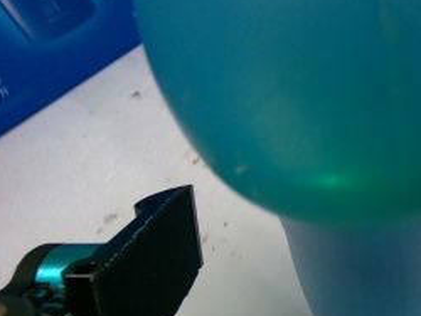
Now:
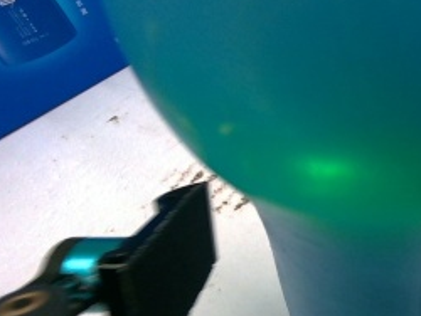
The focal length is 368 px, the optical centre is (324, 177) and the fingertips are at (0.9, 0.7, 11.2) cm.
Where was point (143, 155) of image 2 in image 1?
[166, 130]
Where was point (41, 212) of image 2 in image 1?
[76, 185]
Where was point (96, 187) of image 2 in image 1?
[124, 161]
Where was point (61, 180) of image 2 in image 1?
[92, 154]
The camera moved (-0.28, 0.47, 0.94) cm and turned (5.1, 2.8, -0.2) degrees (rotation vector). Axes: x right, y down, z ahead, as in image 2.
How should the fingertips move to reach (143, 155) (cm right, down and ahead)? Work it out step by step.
In image 1: (166, 130)
Lens distortion: small
Corrected for the turn = (166, 130) rotated by (-5.1, -2.8, 0.2) degrees = (146, 162)
Shift in y = 162 - 155 = 7 px, too small to triangulate
Depth ≈ 27.4 cm
Right of the camera = (x - centre x) * depth / focal length = (143 - 324) * 27.4 / 368 = -13.5 cm
Down from the camera = (y - centre y) * depth / focal length = (155 - 177) * 27.4 / 368 = -1.6 cm
Offset = (right, down, depth) - fingertips = (-13.5, -1.6, 27.4) - (0.9, 0.7, 11.2) = (-14.4, -2.3, 16.2) cm
Between the fingers? no
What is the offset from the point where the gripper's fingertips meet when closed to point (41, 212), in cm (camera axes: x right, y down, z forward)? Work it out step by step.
In image 1: (76, 185)
Lens distortion: small
Corrected for the turn = (76, 185) rotated by (-5.1, -2.8, 0.2) degrees = (47, 218)
Shift in x = 47 - 41 = 6 px, too small to triangulate
Depth ≈ 24.6 cm
Right of the camera ≈ -19.2 cm
Down from the camera ≈ 2.4 cm
Offset = (right, down, depth) - fingertips = (-19.2, 2.4, 24.6) - (0.9, 0.7, 11.2) = (-20.1, 1.7, 13.4) cm
Between the fingers? no
